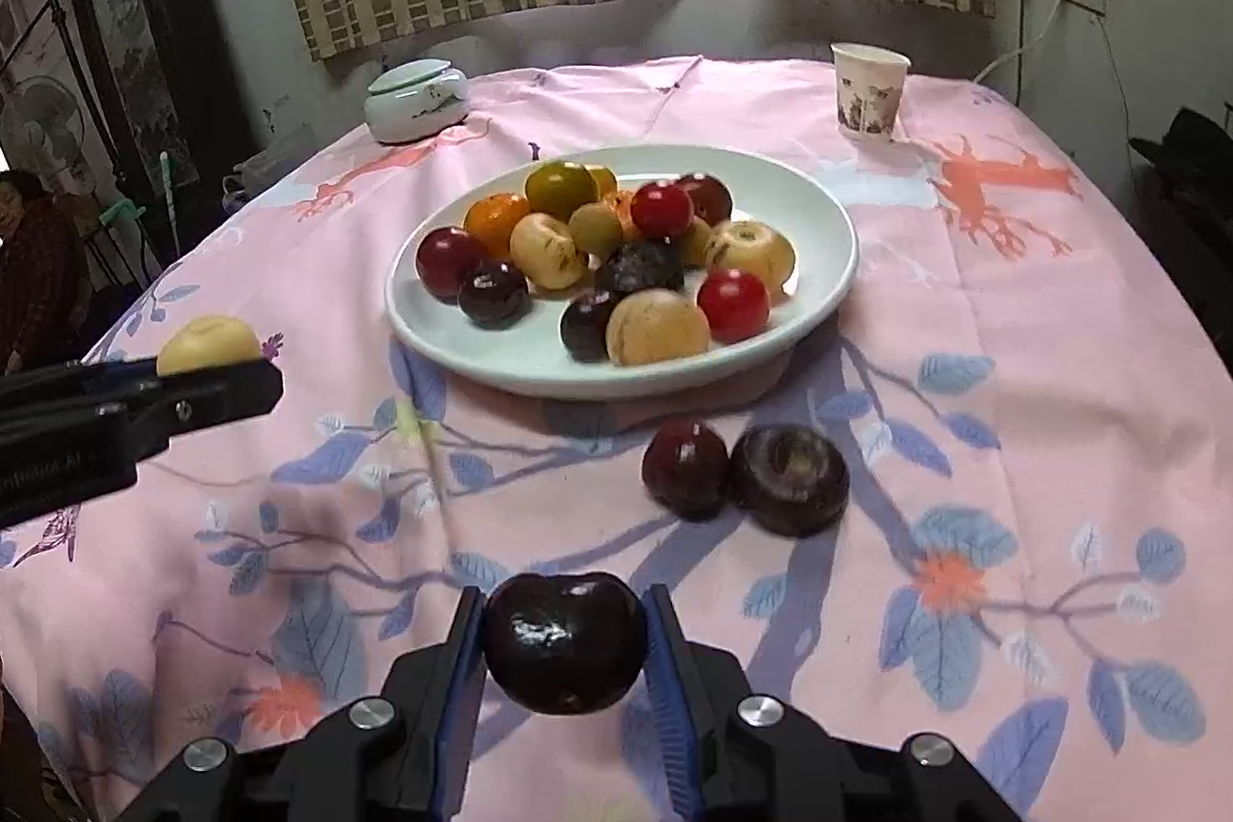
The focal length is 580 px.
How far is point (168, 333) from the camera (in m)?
0.403
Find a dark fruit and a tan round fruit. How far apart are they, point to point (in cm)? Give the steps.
Dark fruit: at (563, 642), depth: about 10.8 cm
Tan round fruit: at (657, 324), depth: about 21.9 cm
Difference in the image plane: about 9.4 cm
Depth difference = 21.9 - 10.8 = 11.1 cm
Distance = sqrt(difference in the image plane^2 + depth difference^2) = sqrt(9.4^2 + 11.1^2) = 14.5 cm
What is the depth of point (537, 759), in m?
0.157
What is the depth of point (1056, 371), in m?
0.201
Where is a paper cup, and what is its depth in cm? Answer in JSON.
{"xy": [871, 77], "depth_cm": 36.2}
